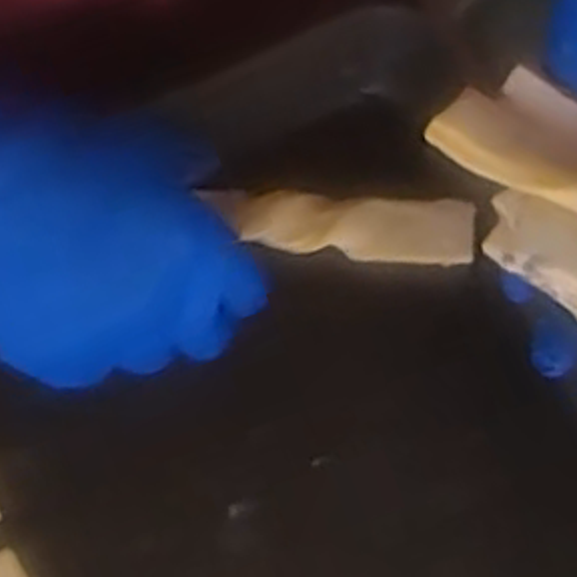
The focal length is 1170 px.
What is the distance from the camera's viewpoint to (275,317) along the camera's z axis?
47.2 centimetres

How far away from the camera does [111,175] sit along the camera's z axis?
38.8 centimetres

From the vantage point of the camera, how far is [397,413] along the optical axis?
0.459 meters

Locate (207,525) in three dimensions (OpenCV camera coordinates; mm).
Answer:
(-32, 93, 457)

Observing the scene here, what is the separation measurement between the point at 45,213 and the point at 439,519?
0.187 meters

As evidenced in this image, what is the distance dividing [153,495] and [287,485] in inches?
2.10

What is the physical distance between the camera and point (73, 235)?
386 mm

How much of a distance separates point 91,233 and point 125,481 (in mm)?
122

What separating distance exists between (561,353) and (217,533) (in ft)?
0.526

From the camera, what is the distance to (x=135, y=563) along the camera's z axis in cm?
45.5

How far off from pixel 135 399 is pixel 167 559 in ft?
0.213

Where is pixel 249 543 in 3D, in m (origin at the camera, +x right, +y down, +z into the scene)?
(-0.015, 0.099, 0.453)

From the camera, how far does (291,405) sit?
46.5 cm

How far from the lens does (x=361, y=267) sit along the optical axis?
1.555 ft

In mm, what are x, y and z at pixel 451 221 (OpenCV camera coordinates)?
(66, -27, 471)

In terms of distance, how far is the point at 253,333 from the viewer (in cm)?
47.3

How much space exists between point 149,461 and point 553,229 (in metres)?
0.202

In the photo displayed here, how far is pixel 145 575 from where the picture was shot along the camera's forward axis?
0.453 m
